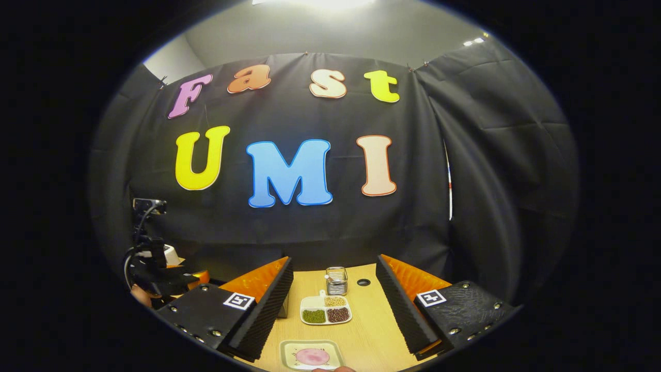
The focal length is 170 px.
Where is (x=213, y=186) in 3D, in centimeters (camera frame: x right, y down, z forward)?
(-50.6, -1.6, 57.7)

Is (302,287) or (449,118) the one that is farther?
(449,118)

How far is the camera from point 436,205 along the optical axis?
0.688 meters

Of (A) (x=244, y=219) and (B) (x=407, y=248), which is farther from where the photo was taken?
(B) (x=407, y=248)

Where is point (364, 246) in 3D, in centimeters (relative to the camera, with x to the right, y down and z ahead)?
(15.4, 29.8, 71.1)

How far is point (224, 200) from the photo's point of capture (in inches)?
23.41

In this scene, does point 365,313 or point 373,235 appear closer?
point 365,313

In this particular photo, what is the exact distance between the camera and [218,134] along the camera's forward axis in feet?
1.854

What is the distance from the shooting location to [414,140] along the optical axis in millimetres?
733

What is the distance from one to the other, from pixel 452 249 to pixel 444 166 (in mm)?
468

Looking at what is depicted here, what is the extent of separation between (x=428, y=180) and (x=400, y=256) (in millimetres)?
451

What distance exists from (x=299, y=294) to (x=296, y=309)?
3.49 inches

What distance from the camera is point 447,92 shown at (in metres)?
0.591

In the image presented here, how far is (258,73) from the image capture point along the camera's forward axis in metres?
0.589

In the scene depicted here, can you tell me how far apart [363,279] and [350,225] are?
0.275 metres

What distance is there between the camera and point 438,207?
68.5 centimetres

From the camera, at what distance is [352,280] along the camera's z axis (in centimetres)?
58.7
